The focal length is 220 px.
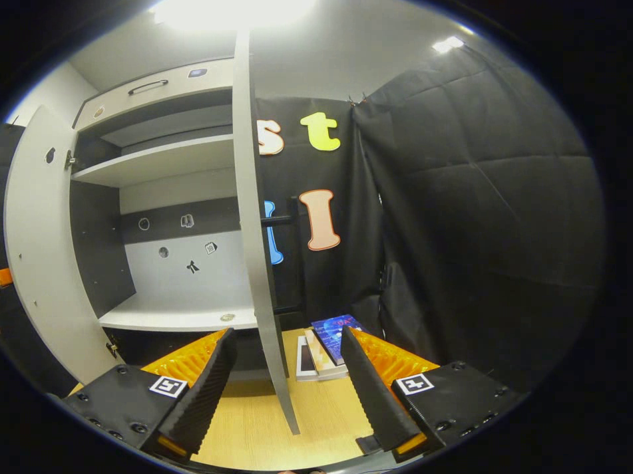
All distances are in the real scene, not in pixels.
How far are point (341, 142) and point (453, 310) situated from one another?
105.8cm

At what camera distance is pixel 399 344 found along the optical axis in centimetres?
89.5

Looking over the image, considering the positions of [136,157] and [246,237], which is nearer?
[246,237]

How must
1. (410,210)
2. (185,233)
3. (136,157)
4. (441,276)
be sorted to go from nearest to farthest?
1. (136,157)
2. (185,233)
3. (441,276)
4. (410,210)

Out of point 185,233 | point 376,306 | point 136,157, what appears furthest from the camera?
point 376,306

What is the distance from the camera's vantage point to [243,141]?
13.7cm

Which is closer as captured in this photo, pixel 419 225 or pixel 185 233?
pixel 185 233

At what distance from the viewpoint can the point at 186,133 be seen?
511 millimetres

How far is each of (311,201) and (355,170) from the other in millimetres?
332

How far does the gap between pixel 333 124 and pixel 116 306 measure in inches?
53.40

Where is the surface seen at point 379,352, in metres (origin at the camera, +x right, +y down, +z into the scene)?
(0.039, 0.075, 0.104)

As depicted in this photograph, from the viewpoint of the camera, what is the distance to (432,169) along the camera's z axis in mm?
699

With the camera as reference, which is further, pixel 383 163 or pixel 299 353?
pixel 383 163

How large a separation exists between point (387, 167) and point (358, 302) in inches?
30.82

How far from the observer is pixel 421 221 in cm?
82.5

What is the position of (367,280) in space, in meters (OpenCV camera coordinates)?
(0.269, 0.253, 1.061)

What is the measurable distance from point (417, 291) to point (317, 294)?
18.90 inches

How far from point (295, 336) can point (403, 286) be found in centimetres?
57.8

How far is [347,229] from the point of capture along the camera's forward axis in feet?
3.481

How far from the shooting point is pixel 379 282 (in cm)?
106.7

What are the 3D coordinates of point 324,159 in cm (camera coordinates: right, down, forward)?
(5.0, -44.4, 102.6)

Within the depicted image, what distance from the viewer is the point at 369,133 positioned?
40.39 inches

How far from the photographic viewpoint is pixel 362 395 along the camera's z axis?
3.19 inches
